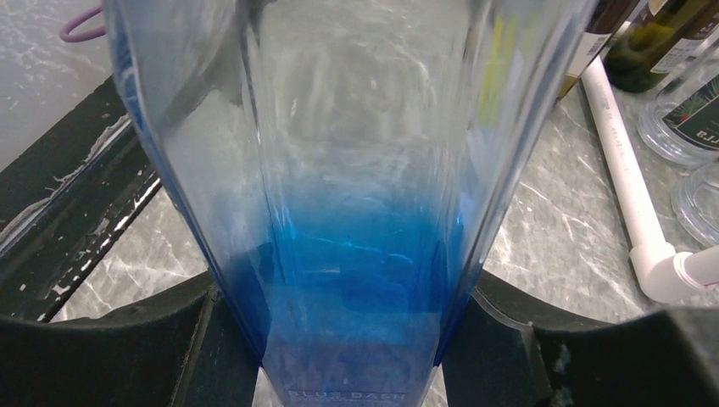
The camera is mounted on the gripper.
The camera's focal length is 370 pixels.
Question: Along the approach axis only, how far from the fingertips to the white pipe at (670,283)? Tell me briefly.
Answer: About 6.0 centimeters, forward only.

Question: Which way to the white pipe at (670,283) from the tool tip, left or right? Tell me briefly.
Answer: Right, judging by the image.

